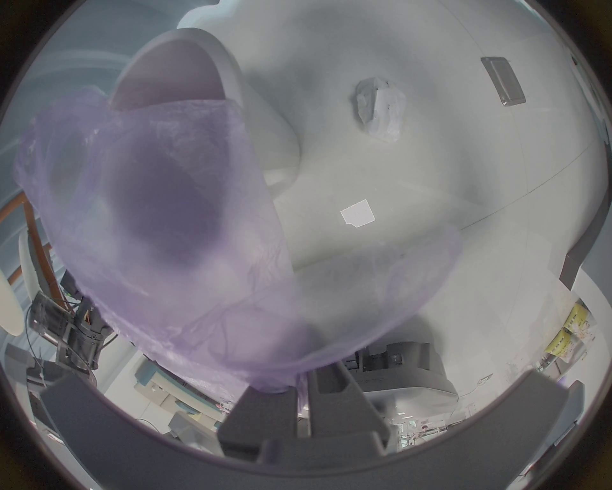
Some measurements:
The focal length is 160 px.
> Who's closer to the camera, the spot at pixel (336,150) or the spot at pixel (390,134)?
The spot at pixel (390,134).
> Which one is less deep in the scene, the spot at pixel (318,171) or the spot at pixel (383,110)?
That's the spot at pixel (383,110).
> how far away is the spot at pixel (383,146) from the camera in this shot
The spot at pixel (383,146) sits about 25.3 cm away.
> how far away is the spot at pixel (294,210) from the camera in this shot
About 34.2 cm.
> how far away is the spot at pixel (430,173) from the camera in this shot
Around 25.1 cm.
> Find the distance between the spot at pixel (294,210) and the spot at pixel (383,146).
That's roughly 21.4 cm.
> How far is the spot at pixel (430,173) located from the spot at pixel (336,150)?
I get 18.5 cm.
